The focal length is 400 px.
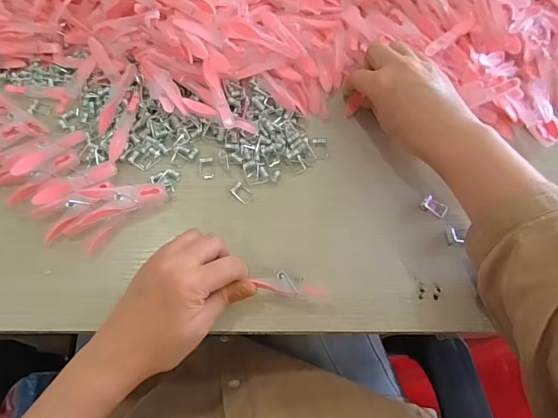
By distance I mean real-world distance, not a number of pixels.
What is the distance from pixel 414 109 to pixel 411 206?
91mm

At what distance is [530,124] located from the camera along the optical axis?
416mm

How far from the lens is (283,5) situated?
1.521 ft

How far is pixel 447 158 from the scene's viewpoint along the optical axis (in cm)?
33.1

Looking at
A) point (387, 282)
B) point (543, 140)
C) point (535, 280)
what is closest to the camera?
point (535, 280)

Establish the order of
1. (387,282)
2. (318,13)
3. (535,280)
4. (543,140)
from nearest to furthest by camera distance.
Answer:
1. (535,280)
2. (387,282)
3. (543,140)
4. (318,13)

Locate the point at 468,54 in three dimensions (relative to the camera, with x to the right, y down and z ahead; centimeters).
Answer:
(19.5, -16.2, 43.9)

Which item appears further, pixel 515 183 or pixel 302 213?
pixel 302 213

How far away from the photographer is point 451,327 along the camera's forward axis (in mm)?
343

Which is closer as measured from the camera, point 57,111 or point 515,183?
point 515,183

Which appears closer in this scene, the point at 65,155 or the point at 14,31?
the point at 65,155

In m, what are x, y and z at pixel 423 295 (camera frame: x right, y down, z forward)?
(0.119, 0.072, 0.353)

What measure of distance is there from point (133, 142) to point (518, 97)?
1.265ft

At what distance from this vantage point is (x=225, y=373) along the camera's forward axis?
1.319 feet

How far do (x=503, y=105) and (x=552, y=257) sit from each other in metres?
0.20

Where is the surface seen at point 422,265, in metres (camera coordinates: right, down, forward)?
(0.123, 0.049, 0.365)

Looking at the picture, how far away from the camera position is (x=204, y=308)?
0.30 m

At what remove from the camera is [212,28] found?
0.41 meters

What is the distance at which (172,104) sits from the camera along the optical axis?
387 millimetres

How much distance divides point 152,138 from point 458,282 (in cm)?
31.4

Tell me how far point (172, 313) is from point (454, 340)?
1.059ft

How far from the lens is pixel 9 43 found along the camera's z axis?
423 millimetres

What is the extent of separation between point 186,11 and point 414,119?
26.3cm
